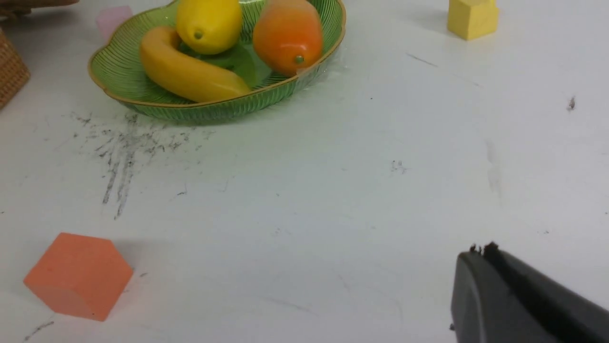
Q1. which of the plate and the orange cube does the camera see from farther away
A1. the plate

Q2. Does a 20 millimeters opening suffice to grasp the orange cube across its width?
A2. no

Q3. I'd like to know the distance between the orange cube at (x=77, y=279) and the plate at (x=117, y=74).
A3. 250 millimeters

